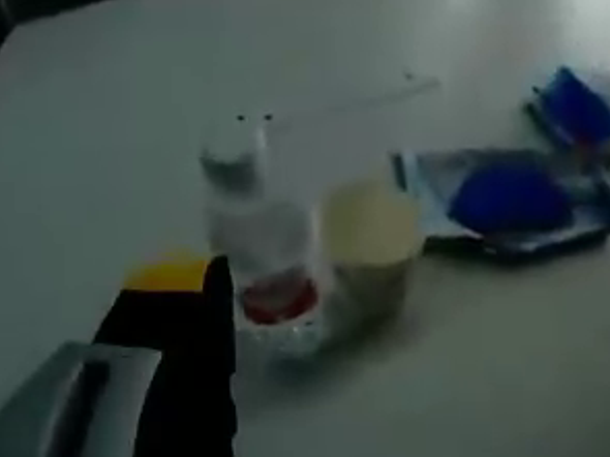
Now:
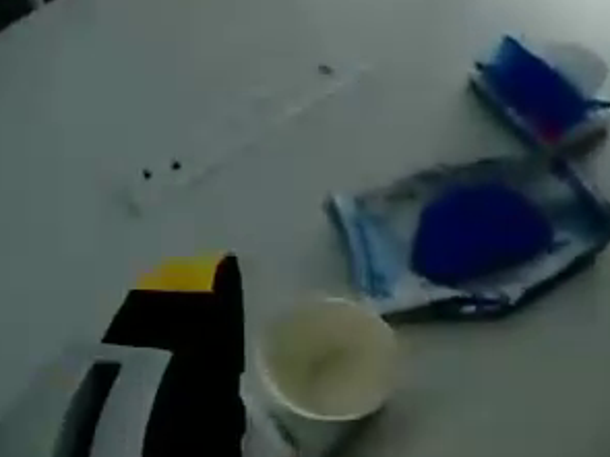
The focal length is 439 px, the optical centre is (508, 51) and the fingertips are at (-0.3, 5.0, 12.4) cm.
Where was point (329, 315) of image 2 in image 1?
[383, 192]
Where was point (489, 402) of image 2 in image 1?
[489, 325]
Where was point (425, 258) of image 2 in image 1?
[461, 210]
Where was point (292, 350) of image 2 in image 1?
[348, 215]
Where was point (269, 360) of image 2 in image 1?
[326, 222]
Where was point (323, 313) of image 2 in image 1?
[378, 191]
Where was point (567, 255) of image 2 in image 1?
[582, 229]
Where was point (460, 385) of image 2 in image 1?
[468, 306]
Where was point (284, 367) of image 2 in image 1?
[333, 225]
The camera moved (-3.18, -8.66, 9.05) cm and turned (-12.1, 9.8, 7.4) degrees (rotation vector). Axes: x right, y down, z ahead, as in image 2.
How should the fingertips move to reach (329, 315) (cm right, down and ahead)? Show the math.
Match in image 1: (383, 192)
Lens distortion: too large to triangulate
Depth ~ 19.7 cm
Right of the camera ~ -9.9 cm
Down from the camera ~ 14.6 cm
Offset = (right, down, depth) - fingertips = (-9.9, 14.6, 19.7) - (-0.3, 5.0, 12.4) = (-9.6, 9.6, 7.3) cm
Between the fingers? no
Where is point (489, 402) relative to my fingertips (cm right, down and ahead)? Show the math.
Match in image 1: (489, 325)
Lens distortion: too large to triangulate
Depth ~ 22.3 cm
Right of the camera ~ -1.3 cm
Down from the camera ~ 23.3 cm
Offset = (right, down, depth) - fingertips = (-1.3, 23.3, 22.3) - (-0.3, 5.0, 12.4) = (-1.0, 18.3, 9.9) cm
Between the fingers? no
